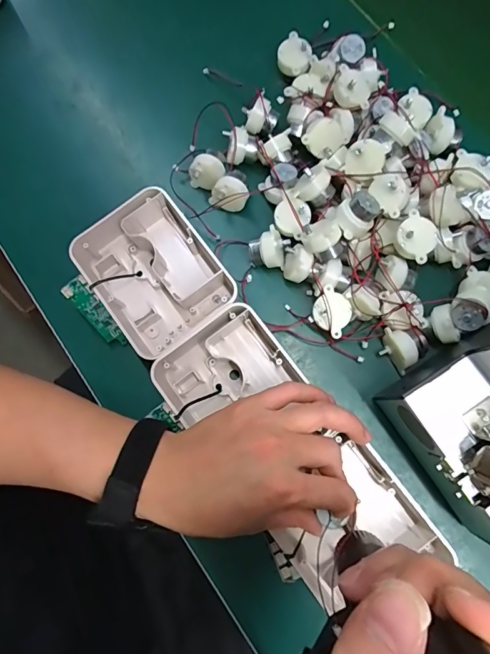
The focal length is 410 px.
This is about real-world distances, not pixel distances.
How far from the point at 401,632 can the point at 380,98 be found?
0.39 m

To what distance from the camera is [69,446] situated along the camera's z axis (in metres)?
0.26

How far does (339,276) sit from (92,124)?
0.30m

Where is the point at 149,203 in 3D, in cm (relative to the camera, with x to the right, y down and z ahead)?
(-8.2, -10.6, 35.2)

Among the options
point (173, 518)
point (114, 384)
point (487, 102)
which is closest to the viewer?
point (173, 518)

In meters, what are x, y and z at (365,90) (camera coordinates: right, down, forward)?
(0.110, -0.214, 0.372)

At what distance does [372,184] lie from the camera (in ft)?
1.14

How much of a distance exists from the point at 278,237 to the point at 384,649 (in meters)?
0.30

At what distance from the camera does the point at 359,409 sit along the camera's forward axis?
1.168 ft

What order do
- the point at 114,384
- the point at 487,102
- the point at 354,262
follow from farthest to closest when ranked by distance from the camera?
the point at 487,102 > the point at 114,384 > the point at 354,262

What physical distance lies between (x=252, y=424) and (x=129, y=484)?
0.282ft

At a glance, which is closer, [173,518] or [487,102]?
[173,518]

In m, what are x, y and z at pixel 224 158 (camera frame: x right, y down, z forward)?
(-0.019, -0.160, 0.389)

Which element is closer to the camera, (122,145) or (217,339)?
(217,339)

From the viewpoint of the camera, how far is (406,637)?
118 mm

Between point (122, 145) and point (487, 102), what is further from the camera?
point (487, 102)

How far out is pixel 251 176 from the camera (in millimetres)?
392

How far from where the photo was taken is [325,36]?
0.42 meters

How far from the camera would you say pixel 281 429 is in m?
0.27

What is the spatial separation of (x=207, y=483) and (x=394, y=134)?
1.028 ft

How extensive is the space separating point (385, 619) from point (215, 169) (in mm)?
348

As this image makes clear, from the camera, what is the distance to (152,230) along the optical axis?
38.6 cm

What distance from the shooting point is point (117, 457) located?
0.873 feet
